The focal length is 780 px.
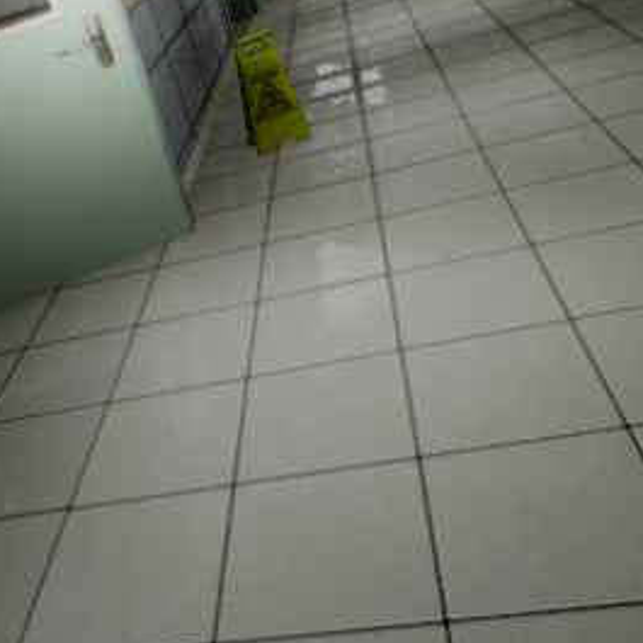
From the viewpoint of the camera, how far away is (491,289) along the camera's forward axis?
105 inches

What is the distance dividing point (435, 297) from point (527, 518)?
1.03m

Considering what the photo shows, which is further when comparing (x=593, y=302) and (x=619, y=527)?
(x=593, y=302)

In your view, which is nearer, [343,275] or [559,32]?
[343,275]

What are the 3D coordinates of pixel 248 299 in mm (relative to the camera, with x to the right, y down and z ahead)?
(-298, -84, 2999)

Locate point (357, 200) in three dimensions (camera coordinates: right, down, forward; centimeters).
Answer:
(14, -55, 356)

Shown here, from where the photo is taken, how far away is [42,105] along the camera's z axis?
3.13 meters

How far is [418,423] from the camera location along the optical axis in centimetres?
218

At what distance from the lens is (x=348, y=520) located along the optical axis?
75.9 inches

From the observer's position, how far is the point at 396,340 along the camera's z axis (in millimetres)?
2541

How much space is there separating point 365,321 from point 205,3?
4176 millimetres

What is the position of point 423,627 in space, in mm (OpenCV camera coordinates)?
(198, 629, 1640)

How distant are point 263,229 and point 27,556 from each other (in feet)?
6.26

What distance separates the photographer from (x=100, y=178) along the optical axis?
335 centimetres

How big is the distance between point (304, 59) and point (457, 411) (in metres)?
4.57

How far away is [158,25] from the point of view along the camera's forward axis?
4.34m

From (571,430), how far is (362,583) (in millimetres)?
672

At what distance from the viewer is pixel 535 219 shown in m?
3.02

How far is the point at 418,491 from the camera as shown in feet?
6.45

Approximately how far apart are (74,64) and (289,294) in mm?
1337

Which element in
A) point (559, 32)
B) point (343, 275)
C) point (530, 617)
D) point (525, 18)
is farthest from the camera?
point (525, 18)

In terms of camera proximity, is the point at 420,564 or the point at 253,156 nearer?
the point at 420,564

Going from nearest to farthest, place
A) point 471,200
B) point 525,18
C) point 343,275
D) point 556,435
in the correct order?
point 556,435, point 343,275, point 471,200, point 525,18
